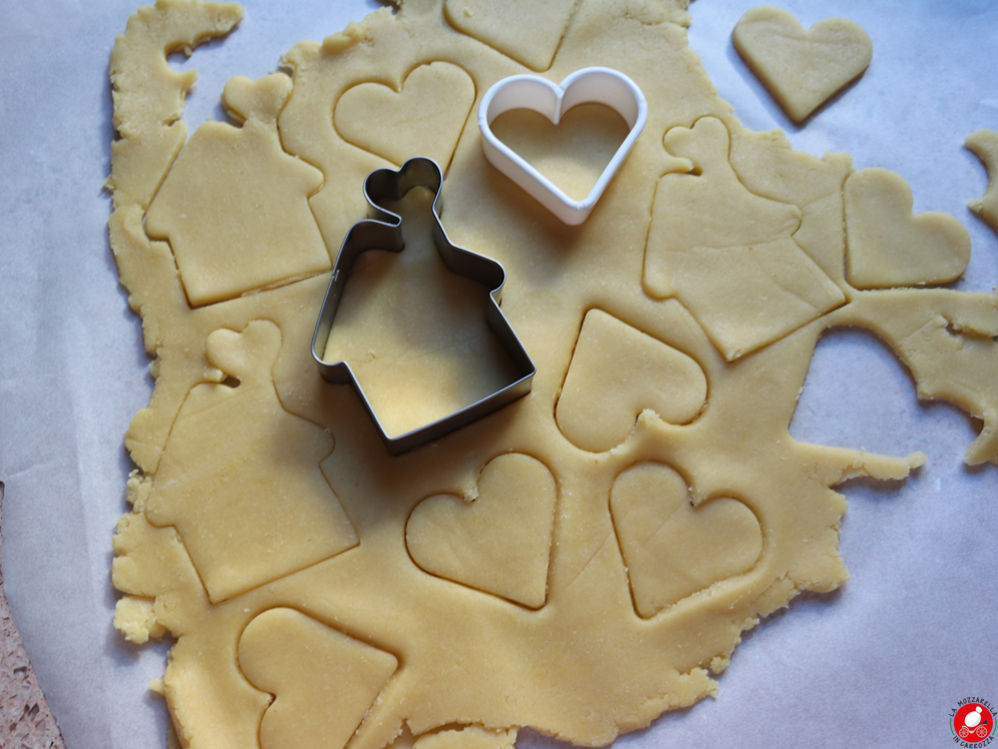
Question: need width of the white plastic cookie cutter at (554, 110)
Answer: Approx. 1.8in.

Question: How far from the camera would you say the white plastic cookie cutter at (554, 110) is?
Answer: Approx. 10.5in.

